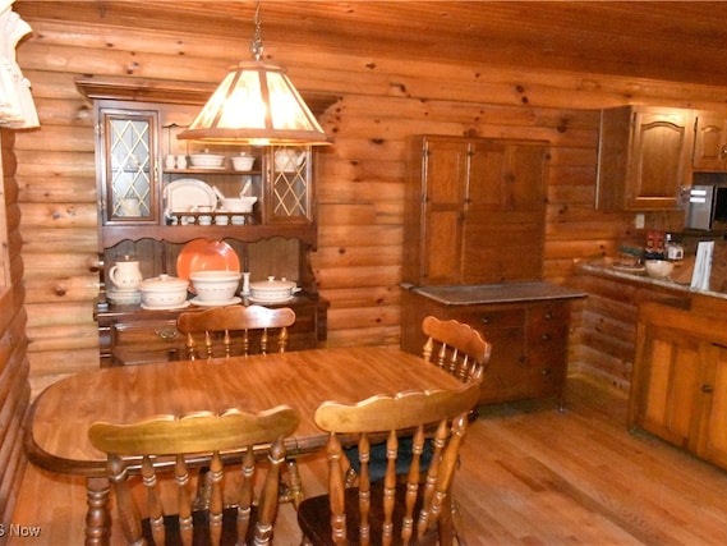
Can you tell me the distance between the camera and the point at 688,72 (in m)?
4.36

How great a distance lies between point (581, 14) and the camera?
310 cm

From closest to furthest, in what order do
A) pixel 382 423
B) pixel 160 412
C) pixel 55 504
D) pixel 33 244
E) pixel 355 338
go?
pixel 382 423 → pixel 160 412 → pixel 55 504 → pixel 33 244 → pixel 355 338

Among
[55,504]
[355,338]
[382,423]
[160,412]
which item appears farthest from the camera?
[355,338]

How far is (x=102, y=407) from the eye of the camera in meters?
2.03

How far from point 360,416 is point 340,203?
2.46 m

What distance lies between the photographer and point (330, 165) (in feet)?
12.7

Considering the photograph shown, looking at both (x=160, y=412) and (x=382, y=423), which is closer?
(x=382, y=423)

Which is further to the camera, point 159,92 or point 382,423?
point 159,92

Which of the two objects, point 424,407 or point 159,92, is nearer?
point 424,407

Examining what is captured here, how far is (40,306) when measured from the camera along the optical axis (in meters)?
3.51

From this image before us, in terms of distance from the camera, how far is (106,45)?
3.37m

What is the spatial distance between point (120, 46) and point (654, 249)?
348 centimetres

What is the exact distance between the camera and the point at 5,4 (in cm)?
198

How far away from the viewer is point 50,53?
3.29m

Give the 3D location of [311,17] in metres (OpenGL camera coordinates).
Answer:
(-0.25, 1.23, -3.16)

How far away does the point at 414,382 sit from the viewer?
230 centimetres

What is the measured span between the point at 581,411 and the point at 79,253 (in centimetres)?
306

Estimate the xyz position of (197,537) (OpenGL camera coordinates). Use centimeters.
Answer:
(-45, -72, -179)

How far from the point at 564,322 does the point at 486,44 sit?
169 centimetres

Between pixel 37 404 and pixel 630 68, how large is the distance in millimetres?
3934

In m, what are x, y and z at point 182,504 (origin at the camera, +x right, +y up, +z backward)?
(-0.43, -0.55, -1.58)

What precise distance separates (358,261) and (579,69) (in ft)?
6.39
